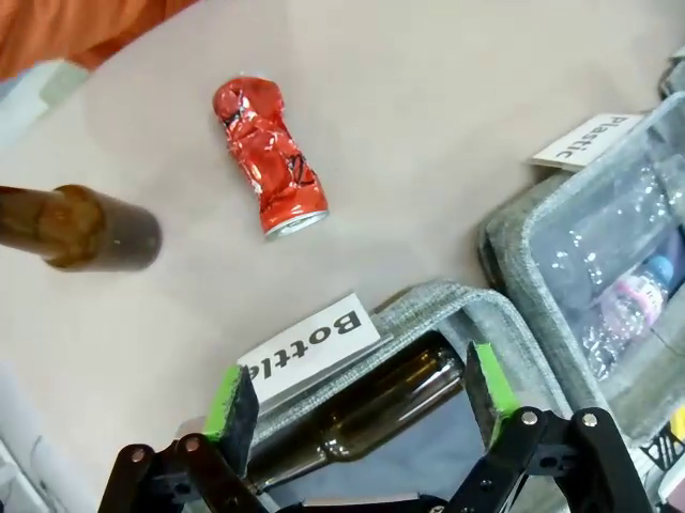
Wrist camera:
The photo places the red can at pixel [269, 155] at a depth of 10.5 inches.
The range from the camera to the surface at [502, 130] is 12.8 inches.
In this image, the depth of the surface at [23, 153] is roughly 11.3 inches.
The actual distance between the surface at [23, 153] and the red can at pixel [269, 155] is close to 10.8 inches.
